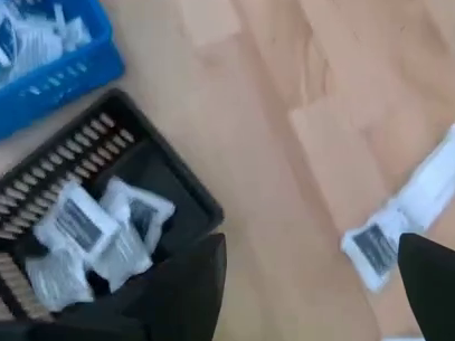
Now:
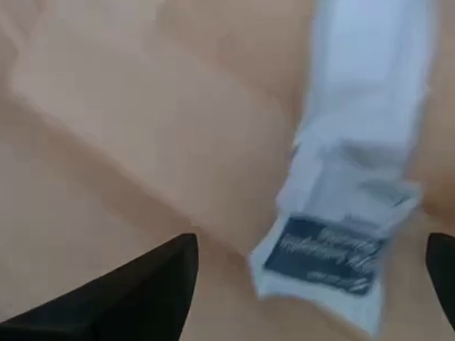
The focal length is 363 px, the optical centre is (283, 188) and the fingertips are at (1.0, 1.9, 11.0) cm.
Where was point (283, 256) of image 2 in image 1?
[359, 237]
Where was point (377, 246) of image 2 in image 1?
[393, 255]
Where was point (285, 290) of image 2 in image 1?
[349, 252]
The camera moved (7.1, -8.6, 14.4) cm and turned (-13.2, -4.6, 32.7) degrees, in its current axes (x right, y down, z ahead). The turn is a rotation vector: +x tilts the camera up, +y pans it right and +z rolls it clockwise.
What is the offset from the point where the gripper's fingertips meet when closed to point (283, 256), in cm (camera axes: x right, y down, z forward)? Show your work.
Same point in image 1: (359, 237)
Lens distortion: small
Without the rotation = (359, 237) rotated by (13.2, 4.6, -32.7) degrees = (381, 99)
Disparity in y = 99 − 256 = -157 px
Pixels from centre = 99 − 188 = -89 px
Depth = (focal length × move down − pixels from centre × move ahead) ÷ disparity = (363 × (-8.6) − (-89) × 14.4) ÷ (-157) = (-3121.8 − (-1281.6)) ÷ (-157) = -1840.2 ÷ (-157) = 11.7 cm
Right of the camera = (x − centre x) × depth ÷ focal length = (283 − 283) × 11.7 ÷ 363 = 0.0 cm
Down from the camera = (y − centre y) × depth ÷ focal length = (256 − 188) × 11.7 ÷ 363 = 2.2 cm
Offset = (right, down, depth) − fingertips = (0.0, 2.2, 11.7) − (1.0, 1.9, 11.0) = (-1.0, 0.3, 0.7) cm
Between the fingers? maybe
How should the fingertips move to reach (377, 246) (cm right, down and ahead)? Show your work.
Same point in image 1: (393, 255)
Lens distortion: small
Without the rotation = (393, 255) rotated by (13.2, 4.6, -32.7) degrees = (421, 95)
Disparity in y = 95 − 246 = -151 px
Pixels from centre = 95 − 188 = -93 px
Depth = (focal length × move down − pixels from centre × move ahead) ÷ disparity = (363 × (-8.6) − (-93) × 14.4) ÷ (-151) = (-3121.8 − (-1339.2)) ÷ (-151) = -1782.6 ÷ (-151) = 11.8 cm
Right of the camera = (x − centre x) × depth ÷ focal length = (377 − 283) × 11.8 ÷ 363 = 3.1 cm
Down from the camera = (y − centre y) × depth ÷ focal length = (246 − 188) × 11.8 ÷ 363 = 1.9 cm
Offset = (right, down, depth) − fingertips = (3.1, 1.9, 11.8) − (1.0, 1.9, 11.0) = (2.1, 0.0, 0.8) cm
Between the fingers? maybe
